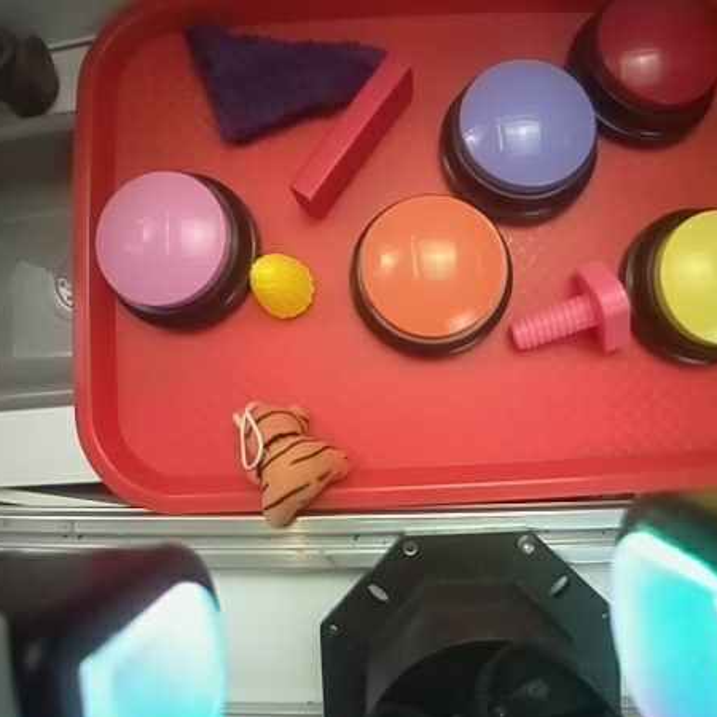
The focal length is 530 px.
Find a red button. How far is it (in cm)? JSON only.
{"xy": [657, 56], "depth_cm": 26.3}
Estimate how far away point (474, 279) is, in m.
0.267
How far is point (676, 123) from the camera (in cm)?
28.3
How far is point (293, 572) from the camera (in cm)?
28.7
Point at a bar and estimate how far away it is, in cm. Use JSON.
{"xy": [352, 137], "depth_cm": 26.4}
